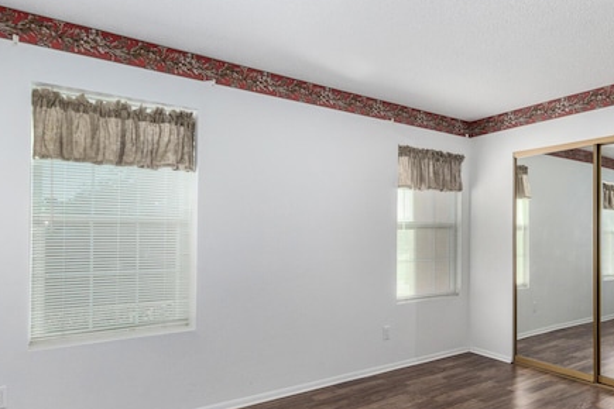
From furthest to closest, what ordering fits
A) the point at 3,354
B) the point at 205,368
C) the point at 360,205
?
1. the point at 360,205
2. the point at 205,368
3. the point at 3,354

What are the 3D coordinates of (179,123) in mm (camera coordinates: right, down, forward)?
(-871, -561, 3343)

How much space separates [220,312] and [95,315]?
809mm

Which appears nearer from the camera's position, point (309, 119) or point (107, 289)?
point (107, 289)

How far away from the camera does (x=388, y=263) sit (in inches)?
168

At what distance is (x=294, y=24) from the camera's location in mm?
2875

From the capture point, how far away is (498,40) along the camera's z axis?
9.46ft

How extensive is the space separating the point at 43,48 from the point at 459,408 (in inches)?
145

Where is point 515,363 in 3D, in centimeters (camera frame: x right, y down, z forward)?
(215, 163, 427)

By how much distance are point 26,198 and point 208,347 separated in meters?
1.50

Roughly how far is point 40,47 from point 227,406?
8.80ft

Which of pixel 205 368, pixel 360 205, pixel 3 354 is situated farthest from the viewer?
pixel 360 205

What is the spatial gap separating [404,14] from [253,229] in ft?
6.17

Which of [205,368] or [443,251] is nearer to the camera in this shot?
[205,368]

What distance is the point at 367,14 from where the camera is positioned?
106 inches

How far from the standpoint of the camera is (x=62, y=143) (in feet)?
9.77

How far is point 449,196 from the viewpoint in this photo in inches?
189

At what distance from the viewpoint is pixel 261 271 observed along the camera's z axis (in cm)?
360

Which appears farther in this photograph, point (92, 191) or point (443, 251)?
point (443, 251)

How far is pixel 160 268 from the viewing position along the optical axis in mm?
3305

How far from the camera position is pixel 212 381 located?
11.0 ft

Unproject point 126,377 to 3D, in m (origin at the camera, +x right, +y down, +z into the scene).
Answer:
(-1.17, 1.15, 3.06)

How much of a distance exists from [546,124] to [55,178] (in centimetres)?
406
